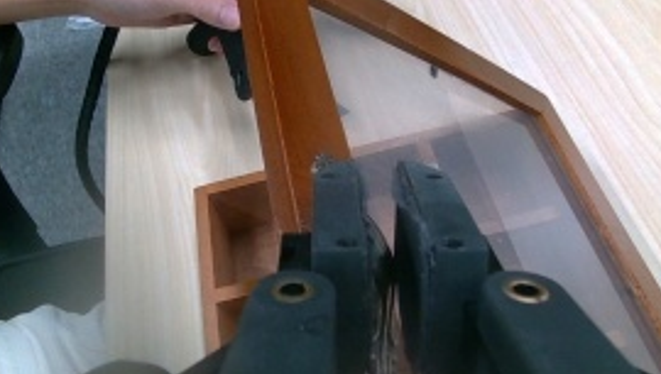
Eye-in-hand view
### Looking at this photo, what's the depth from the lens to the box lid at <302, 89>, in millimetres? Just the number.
166

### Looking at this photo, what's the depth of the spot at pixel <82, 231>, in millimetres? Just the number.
1135

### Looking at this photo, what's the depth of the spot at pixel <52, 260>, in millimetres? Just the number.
498

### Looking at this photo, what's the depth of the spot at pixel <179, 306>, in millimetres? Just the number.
318

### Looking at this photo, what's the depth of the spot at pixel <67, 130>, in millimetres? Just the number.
1289

